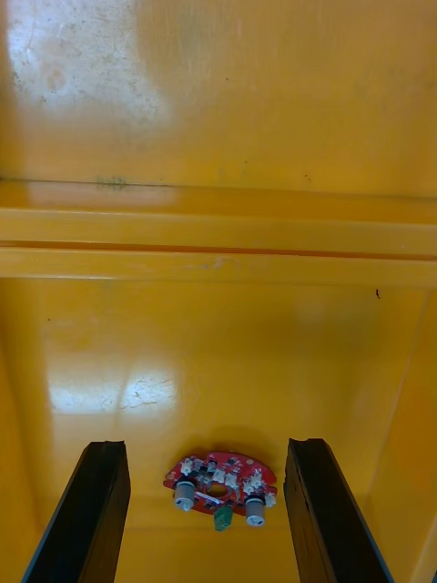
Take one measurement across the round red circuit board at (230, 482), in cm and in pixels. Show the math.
Real size ≈ 9.1 cm
Endpoints: (164, 481), (271, 484)
Size in pixels = √((271 - 164)² + (484 - 481)²) = 107 px
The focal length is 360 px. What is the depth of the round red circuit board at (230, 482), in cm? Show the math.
Depth = focal length · real size / size in pixels = 360 · 9.1 / 107 = 30.6 cm
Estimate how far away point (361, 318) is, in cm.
25.8
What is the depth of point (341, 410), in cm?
28.8
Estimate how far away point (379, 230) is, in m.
0.168
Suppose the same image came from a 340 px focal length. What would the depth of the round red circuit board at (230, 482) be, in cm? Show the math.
Depth = focal length · real size / size in pixels = 340 · 9.1 / 107 = 28.9 cm
